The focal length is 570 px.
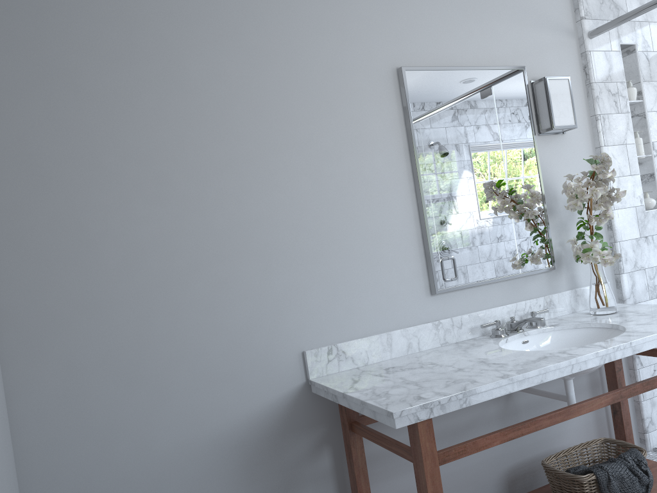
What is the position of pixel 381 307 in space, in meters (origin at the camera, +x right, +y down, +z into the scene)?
(0.22, 0.25, 2.33)

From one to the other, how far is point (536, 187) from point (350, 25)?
1.14 m

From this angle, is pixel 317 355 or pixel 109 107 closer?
pixel 109 107

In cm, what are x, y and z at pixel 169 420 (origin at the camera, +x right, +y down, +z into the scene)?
(-55, 60, 196)

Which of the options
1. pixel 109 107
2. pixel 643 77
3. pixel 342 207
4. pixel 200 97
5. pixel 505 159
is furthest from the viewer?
pixel 643 77

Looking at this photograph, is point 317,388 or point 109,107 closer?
point 109,107

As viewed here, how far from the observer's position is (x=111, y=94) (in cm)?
195

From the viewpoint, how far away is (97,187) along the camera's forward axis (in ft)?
6.29

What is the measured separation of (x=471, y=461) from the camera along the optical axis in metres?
2.46

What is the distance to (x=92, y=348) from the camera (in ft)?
6.17

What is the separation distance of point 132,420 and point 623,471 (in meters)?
1.82

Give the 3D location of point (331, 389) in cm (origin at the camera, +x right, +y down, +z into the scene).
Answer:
(1, 50, 198)

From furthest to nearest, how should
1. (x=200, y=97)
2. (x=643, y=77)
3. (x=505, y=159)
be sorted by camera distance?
(x=643, y=77)
(x=505, y=159)
(x=200, y=97)

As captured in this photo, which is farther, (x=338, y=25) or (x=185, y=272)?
(x=338, y=25)

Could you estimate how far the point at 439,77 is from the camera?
8.18ft

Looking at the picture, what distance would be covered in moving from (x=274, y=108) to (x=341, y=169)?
36 cm

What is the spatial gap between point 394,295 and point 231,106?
99 cm

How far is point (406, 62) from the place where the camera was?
2458 mm

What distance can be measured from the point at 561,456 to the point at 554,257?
0.89 meters

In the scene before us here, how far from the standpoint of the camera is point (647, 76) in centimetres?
587

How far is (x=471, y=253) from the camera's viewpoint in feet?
8.21

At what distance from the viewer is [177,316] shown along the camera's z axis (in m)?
2.00

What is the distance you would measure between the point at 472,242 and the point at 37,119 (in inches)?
69.2
